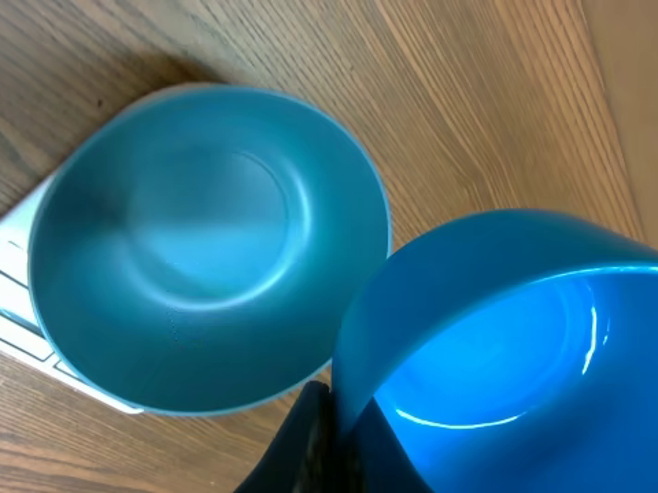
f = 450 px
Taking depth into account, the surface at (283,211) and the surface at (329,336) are 0.082 m apart.
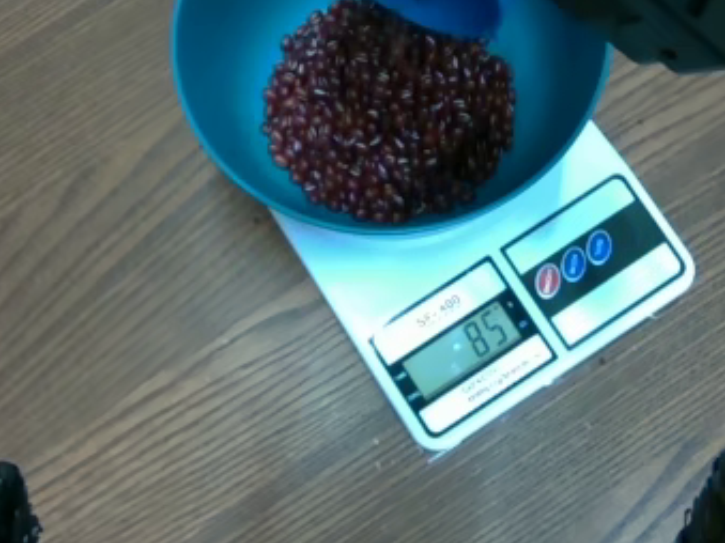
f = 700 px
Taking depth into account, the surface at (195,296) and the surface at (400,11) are 0.171 m apart.
